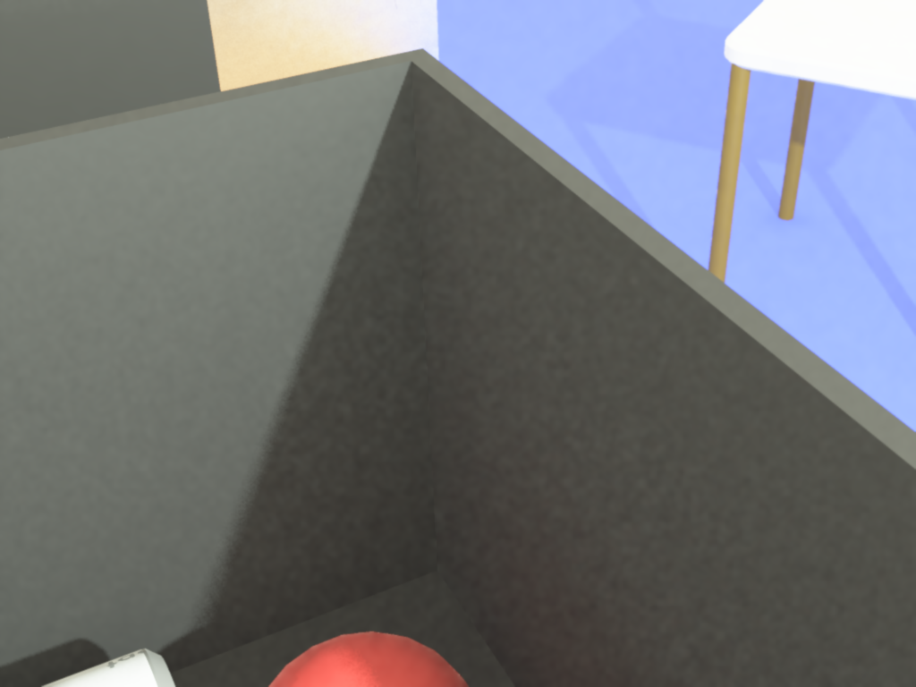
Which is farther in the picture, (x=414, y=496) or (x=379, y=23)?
(x=379, y=23)

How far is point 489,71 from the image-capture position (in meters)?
2.702

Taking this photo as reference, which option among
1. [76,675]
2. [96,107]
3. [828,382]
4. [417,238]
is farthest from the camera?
[96,107]

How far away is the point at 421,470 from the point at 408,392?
3.9 cm

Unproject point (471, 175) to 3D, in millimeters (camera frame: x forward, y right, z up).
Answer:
(342, 4, 48)

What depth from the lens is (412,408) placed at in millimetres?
433

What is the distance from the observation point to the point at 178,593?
428 millimetres

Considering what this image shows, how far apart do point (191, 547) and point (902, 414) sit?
4.772 feet

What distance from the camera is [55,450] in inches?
14.68

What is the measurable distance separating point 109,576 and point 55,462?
0.055m

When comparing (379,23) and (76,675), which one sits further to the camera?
(379,23)

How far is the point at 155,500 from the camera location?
1.316ft

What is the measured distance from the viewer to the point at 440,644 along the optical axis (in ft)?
1.490

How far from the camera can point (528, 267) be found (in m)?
0.325

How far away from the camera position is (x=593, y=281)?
29.4cm

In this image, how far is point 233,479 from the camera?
1.351ft

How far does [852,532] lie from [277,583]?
0.877ft

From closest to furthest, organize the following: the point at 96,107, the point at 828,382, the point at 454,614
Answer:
the point at 828,382 → the point at 96,107 → the point at 454,614

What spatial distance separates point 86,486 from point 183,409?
0.040m

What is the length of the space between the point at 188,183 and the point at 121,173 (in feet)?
0.064

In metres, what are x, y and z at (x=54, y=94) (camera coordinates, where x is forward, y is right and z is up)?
(0.425, -0.143, 0.088)

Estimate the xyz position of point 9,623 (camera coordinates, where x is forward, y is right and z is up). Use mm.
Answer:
(400, -149, -93)
